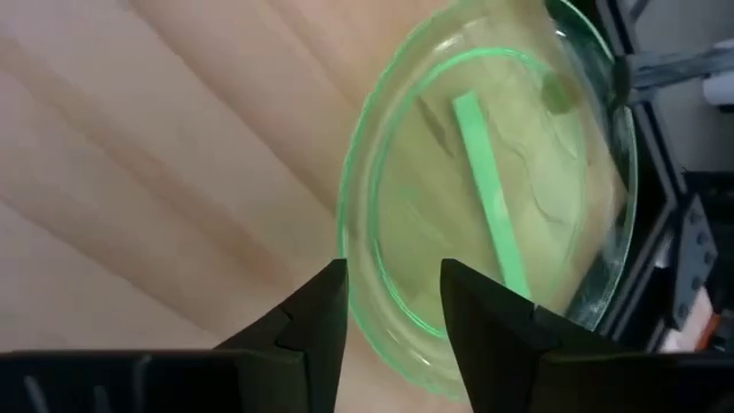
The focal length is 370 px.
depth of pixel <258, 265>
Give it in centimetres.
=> ~12.3 centimetres
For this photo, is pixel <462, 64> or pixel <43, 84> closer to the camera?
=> pixel <43, 84>
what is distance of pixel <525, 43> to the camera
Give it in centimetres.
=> ~17.1 centimetres
